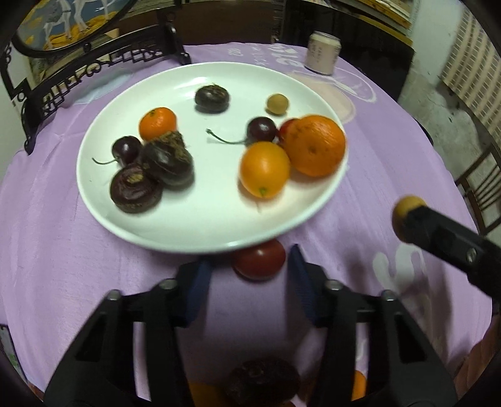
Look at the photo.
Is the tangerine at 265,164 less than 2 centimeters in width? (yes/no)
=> No
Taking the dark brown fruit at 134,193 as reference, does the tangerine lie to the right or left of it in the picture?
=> right
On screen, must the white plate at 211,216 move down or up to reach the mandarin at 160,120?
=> up
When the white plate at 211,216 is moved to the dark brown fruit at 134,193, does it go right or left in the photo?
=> left
